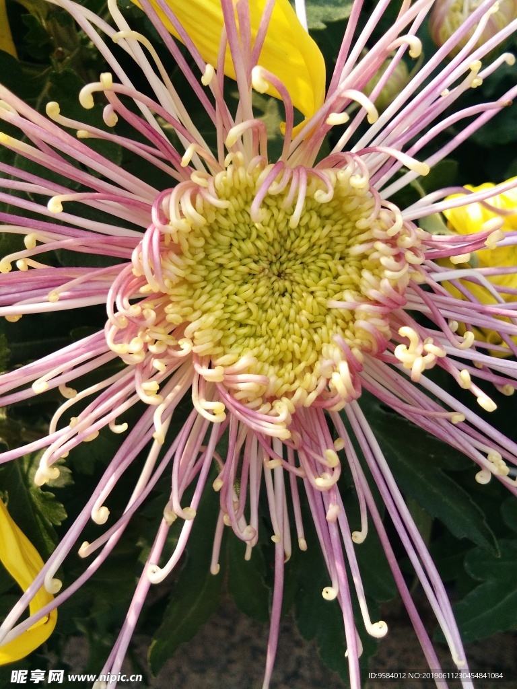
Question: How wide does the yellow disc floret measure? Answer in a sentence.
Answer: The width of the yellow disc floret is 4.8 cm.

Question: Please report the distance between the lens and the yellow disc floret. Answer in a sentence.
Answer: The yellow disc floret appears at a camera distance of 17.5 cm.

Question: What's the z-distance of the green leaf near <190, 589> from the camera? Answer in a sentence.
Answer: The distance between the lens and the green leaf near <190, 589> is 20.9 cm.

